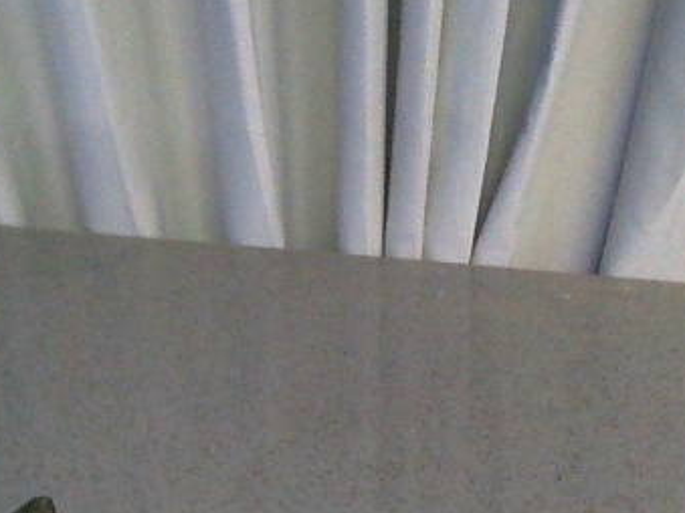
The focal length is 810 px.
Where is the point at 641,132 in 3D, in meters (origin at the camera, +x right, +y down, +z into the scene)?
(0.211, -0.087, 0.582)

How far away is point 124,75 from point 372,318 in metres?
0.290

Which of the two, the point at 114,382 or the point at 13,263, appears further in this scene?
the point at 13,263

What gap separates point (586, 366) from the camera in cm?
52.7

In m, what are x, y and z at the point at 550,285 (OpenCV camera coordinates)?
(0.161, 0.023, 0.627)

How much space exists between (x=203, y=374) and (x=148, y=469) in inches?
3.80

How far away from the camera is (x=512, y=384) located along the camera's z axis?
50.9 centimetres

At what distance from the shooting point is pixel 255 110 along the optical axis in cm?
64.1

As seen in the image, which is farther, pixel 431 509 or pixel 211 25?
pixel 211 25

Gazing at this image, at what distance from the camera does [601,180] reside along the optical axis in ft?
2.057

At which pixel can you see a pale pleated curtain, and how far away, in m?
(287, 33), 0.636 m

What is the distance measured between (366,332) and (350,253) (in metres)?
0.133

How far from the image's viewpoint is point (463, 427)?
0.471 m

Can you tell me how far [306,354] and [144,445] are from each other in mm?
132

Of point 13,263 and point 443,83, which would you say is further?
point 13,263

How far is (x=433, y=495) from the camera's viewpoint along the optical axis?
419 mm

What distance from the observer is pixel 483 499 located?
41.5 centimetres

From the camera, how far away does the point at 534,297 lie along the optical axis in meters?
0.611
